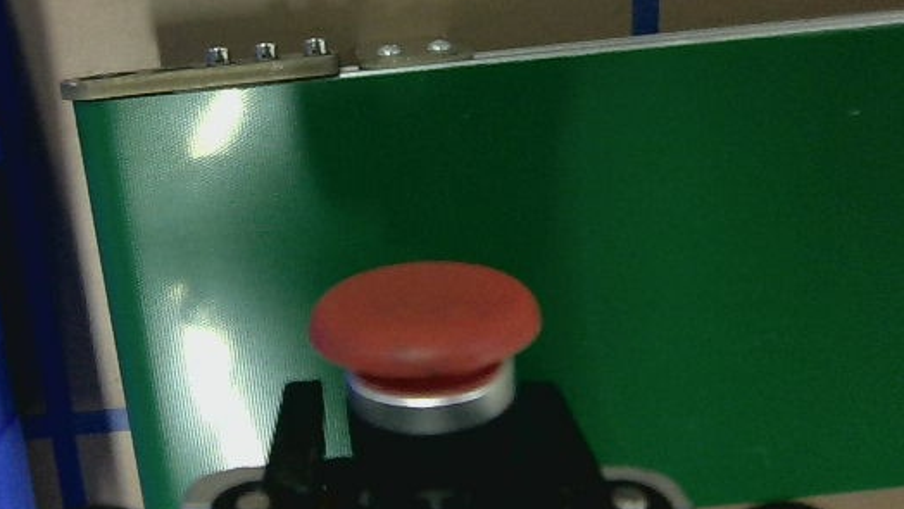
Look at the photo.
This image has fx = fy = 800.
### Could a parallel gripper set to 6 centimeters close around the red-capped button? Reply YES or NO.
YES

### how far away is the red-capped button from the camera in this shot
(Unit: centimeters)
That's 14.4 centimeters.

